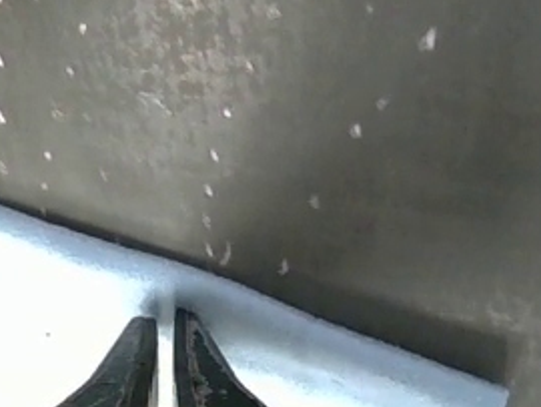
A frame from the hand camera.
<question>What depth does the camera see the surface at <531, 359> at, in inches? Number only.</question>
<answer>4.8</answer>
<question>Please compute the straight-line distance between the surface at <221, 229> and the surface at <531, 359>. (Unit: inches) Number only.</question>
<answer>2.1</answer>
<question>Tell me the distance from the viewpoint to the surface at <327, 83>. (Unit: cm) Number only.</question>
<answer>10.9</answer>
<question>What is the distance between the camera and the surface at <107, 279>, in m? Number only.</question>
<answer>0.145</answer>
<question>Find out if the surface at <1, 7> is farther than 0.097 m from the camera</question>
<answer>Yes</answer>
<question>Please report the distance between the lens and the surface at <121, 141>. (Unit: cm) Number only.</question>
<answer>13.0</answer>
